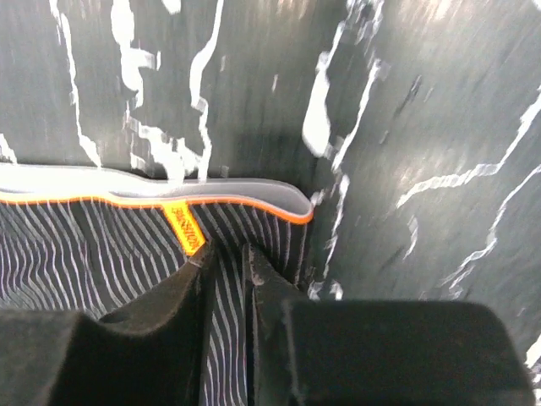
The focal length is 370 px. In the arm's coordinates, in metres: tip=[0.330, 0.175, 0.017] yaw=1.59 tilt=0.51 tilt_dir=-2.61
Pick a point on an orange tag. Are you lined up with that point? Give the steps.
Orange tag: pixel (185, 227)
Going straight down, the gripper lands at: (230, 243)
Error right in the picture ≈ -0.019 m
Error up in the picture ≈ 0.006 m
Picture right, in the arm's axes = (cos(yaw), sin(yaw)) = (cos(1.59), sin(1.59)) = (-0.019, 1.000)
Picture up, in the arm's axes = (-sin(yaw), cos(yaw)) = (-1.000, -0.019)
Move = error right · picture right + error up · picture up = -0.019 · (-0.019, 1.000) + 0.006 · (-1.000, -0.019) = (-0.006, -0.019) m
New position = tip + move = (0.330, 0.175) + (-0.006, -0.019) = (0.324, 0.156) m
Distance to move = √((-0.006)² + (-0.019)²) = 0.01992 m
Lined up (within 0.02 m)? 0.01992 < 0.02, so yes
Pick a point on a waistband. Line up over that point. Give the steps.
Waistband: pixel (99, 182)
Going straight down, the gripper lands at: (230, 243)
Error right in the picture ≈ -0.057 m
Error up in the picture ≈ 0.023 m
Picture right, in the arm's axes = (cos(yaw), sin(yaw)) = (cos(1.59), sin(1.59)) = (-0.019, 1.000)
Picture up, in the arm's axes = (-sin(yaw), cos(yaw)) = (-1.000, -0.019)
Move = error right · picture right + error up · picture up = -0.057 · (-0.019, 1.000) + 0.023 · (-1.000, -0.019) = (-0.022, -0.057) m
New position = tip + move = (0.330, 0.175) + (-0.022, -0.057) = (0.308, 0.118) m
Distance to move = √((-0.022)² + (-0.057)²) = 0.061 m
Lined up already (within 0.02 m)? 0.061 ≥ 0.02, so no
